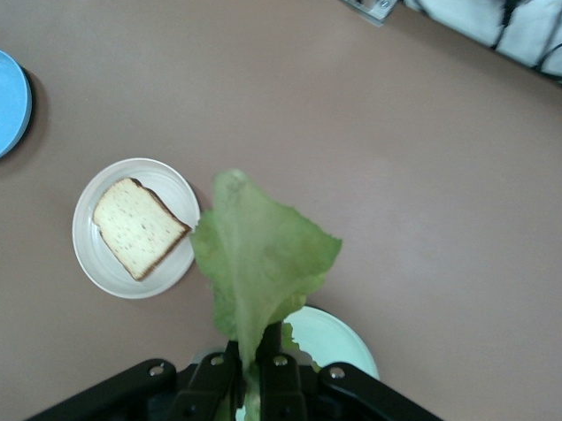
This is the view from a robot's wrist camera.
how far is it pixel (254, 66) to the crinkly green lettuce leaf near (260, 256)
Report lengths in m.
It comes to 0.433m.
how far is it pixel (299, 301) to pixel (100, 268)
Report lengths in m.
It comes to 0.443m.
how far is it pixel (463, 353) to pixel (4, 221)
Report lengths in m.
It comes to 0.701m.
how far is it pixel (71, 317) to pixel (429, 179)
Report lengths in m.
It comes to 0.553m.
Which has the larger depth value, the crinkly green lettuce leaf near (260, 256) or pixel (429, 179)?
That would be pixel (429, 179).
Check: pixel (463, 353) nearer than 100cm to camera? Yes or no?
yes
